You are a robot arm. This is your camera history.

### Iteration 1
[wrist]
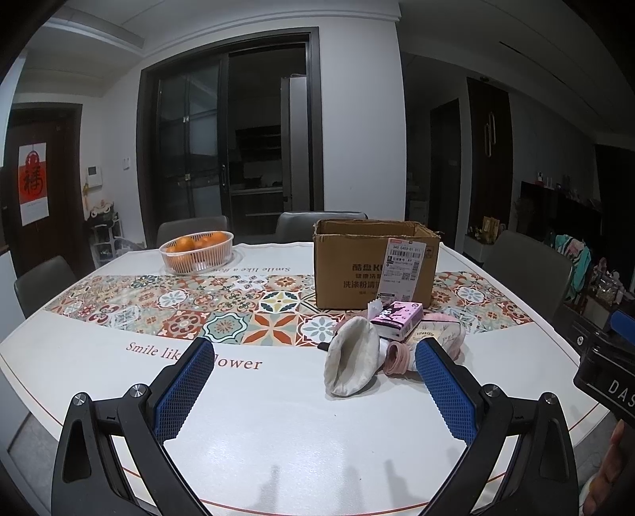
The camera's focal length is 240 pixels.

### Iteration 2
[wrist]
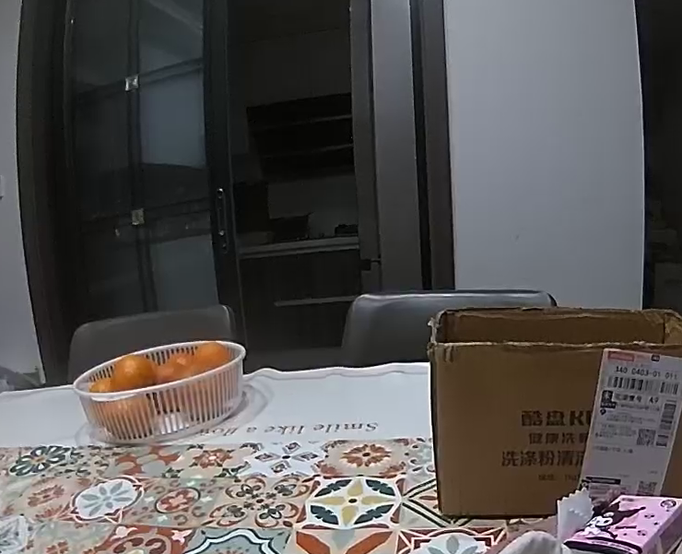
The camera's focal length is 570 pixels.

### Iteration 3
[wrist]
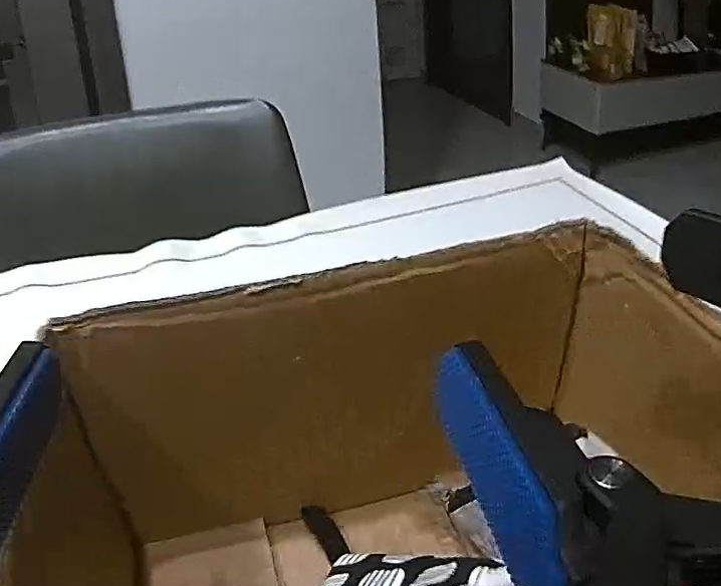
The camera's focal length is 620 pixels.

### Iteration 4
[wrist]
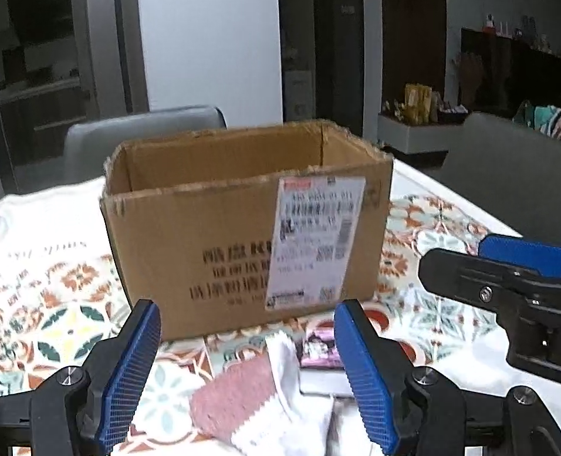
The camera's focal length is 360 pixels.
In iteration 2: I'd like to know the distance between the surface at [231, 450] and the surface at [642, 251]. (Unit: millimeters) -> They're about 1418 millimetres apart.
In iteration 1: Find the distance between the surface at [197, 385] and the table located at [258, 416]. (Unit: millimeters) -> Roughly 208 millimetres in a straight line.
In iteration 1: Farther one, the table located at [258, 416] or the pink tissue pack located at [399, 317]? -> My answer is the pink tissue pack.
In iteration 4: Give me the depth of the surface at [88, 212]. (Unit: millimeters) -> Roughly 537 millimetres from the viewpoint.
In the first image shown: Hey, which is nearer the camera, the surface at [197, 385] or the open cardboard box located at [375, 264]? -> Looks like the surface at [197, 385].
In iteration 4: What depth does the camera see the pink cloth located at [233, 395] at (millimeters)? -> About 221 millimetres from the camera.
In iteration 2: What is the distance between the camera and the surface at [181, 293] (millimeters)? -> Somewhere near 1971 millimetres.
